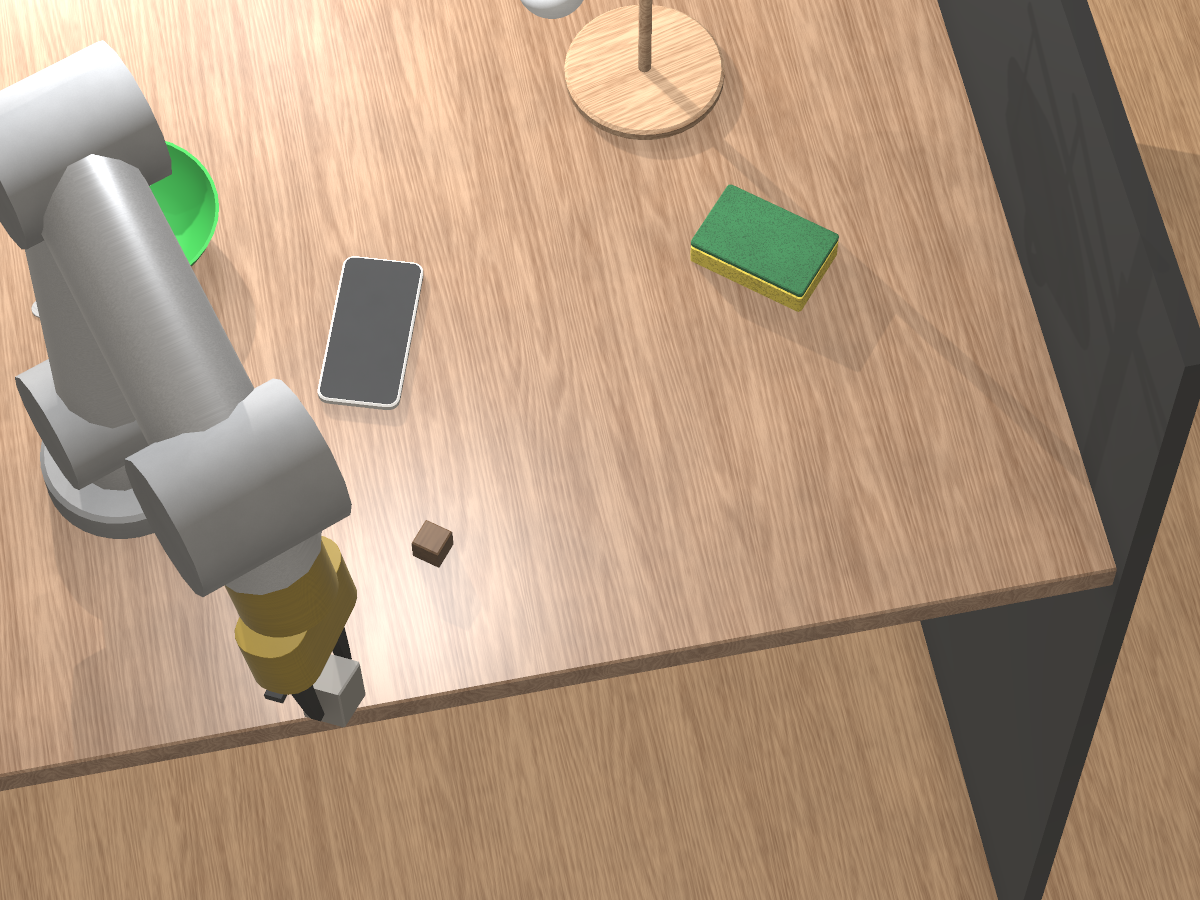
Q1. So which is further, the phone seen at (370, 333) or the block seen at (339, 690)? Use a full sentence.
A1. In terms of distance to the camera, between the phone seen at (370, 333) and the block seen at (339, 690) the larger belongs to the phone.

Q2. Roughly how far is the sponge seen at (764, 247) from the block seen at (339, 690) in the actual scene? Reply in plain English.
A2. Straight-line distance, the sponge seen at (764, 247) to the block seen at (339, 690): 0.65 m.

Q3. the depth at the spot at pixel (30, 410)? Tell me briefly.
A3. The spot at pixel (30, 410) sits 2.58 m from the camera.

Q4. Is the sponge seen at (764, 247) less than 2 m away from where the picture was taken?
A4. No

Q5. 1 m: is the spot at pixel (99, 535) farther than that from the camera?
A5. Yes

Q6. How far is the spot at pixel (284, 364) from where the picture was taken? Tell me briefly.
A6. The spot at pixel (284, 364) sits 2.73 m from the camera.

